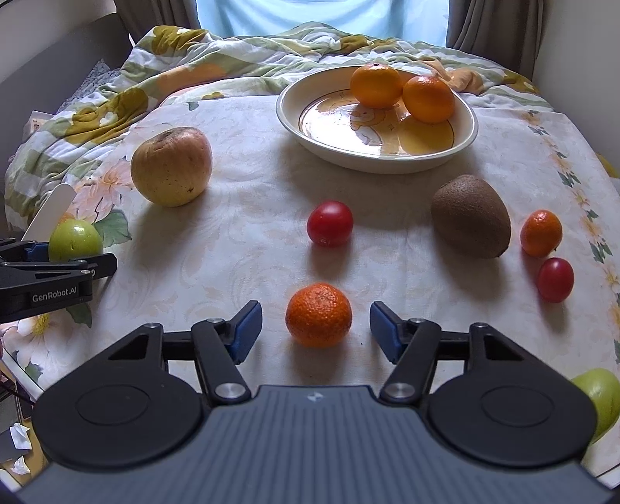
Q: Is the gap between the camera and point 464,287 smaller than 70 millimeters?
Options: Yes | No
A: No
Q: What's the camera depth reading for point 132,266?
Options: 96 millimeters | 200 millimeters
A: 200 millimeters
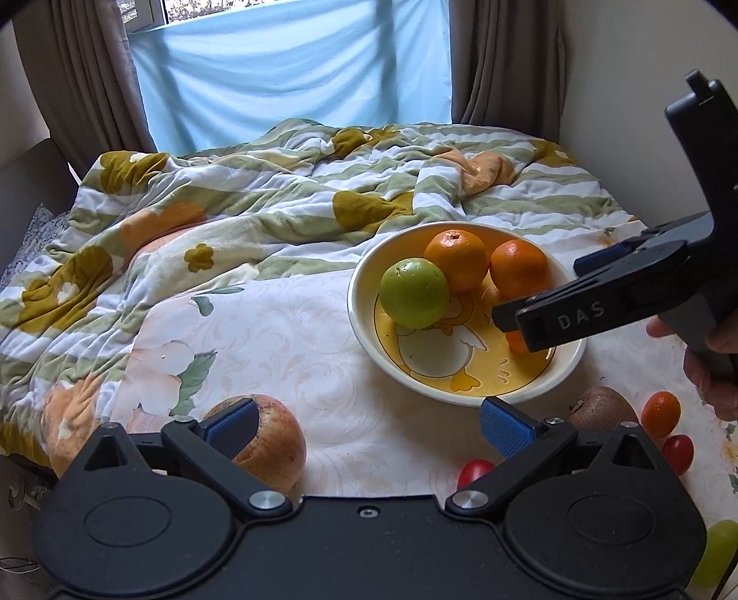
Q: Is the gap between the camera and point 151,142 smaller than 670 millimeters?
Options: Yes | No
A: No
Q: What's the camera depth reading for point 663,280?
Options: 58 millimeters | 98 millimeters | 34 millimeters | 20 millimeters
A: 98 millimeters
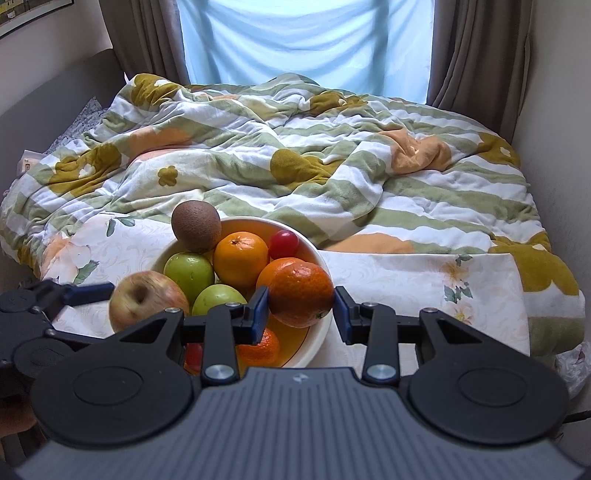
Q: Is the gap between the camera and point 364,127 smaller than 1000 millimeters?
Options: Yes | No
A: Yes
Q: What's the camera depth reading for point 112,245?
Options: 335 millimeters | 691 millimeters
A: 335 millimeters
